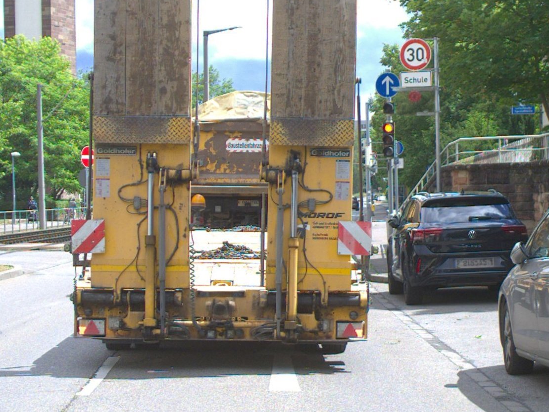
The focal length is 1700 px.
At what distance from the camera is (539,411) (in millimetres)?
12218

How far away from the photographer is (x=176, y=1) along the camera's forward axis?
14243 mm

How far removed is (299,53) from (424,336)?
533 cm

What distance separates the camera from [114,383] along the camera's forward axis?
1397 cm

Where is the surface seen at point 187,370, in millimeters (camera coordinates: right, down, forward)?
(-762, 1431, 14846)

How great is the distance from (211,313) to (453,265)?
9128mm

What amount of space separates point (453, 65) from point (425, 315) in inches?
405

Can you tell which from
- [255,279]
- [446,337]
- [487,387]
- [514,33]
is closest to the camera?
[487,387]

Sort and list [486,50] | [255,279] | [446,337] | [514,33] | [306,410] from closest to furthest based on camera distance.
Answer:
[306,410], [255,279], [446,337], [514,33], [486,50]

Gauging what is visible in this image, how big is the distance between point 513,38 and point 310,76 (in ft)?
67.6

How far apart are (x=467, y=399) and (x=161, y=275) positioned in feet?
9.22

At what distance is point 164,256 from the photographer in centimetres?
1423

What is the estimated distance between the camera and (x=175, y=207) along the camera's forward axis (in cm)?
1430

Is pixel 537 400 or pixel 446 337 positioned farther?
pixel 446 337

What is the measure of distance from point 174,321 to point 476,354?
142 inches

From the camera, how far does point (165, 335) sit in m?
14.1

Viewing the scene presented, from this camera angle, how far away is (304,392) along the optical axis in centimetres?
1327

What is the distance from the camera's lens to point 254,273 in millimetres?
15120

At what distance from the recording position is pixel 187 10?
14.3 m

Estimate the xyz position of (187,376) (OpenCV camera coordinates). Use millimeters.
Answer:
(-735, 1439, 14412)

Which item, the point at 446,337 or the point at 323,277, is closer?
the point at 323,277

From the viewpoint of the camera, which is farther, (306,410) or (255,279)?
(255,279)

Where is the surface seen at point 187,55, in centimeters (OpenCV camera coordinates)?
(-73, -126, 1424)
